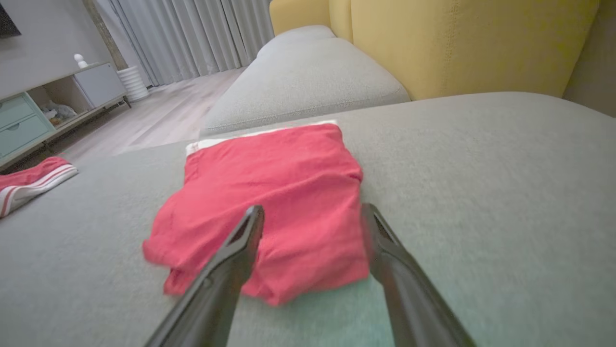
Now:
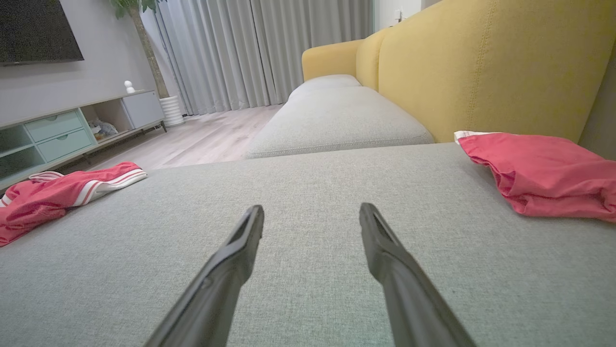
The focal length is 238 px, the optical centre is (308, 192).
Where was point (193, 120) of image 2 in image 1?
[159, 91]
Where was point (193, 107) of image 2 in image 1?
[157, 77]
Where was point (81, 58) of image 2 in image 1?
[16, 32]
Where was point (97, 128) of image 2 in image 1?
[52, 112]
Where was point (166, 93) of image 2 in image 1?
[124, 64]
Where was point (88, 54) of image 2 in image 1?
[26, 27]
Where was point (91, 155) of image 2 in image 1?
[53, 142]
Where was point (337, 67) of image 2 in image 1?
[309, 18]
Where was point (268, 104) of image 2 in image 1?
[239, 66]
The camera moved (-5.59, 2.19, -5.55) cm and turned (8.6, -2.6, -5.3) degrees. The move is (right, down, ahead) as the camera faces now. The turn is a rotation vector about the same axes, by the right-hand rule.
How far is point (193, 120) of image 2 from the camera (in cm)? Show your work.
In image 1: (159, 91)
Lens distortion: small
With the camera's turn undone = (159, 91) rotated by (-8.6, 2.6, 5.3) degrees = (188, 121)
Disparity in x = 188 − 193 = -5 px, too small to triangulate
Depth ≈ 349.4 cm
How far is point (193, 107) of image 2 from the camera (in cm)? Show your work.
In image 1: (157, 77)
Lens distortion: small
With the camera's turn undone = (157, 77) rotated by (-8.6, 2.6, 5.3) degrees = (189, 109)
Disparity in x = 189 − 193 = -4 px, too small to triangulate
Depth ≈ 386.4 cm
